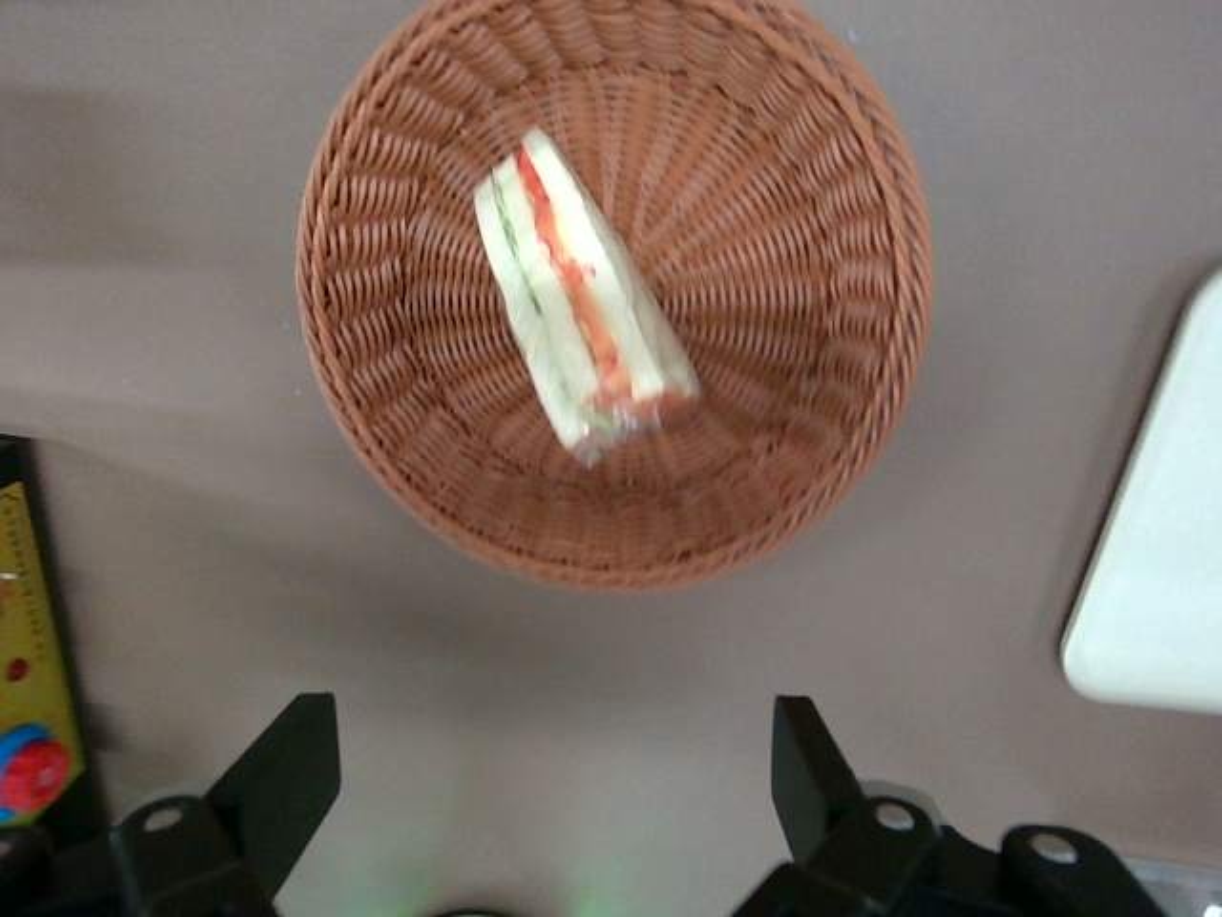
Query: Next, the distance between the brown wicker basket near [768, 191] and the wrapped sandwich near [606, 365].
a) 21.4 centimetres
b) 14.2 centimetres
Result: b
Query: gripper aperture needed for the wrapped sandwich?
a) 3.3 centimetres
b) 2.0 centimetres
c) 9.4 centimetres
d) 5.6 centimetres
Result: d
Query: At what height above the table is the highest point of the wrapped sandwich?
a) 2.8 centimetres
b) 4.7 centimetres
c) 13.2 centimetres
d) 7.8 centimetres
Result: c
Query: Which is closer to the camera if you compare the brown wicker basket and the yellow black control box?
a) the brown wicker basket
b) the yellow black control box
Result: a
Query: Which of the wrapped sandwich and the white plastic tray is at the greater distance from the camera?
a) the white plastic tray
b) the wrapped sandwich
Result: a
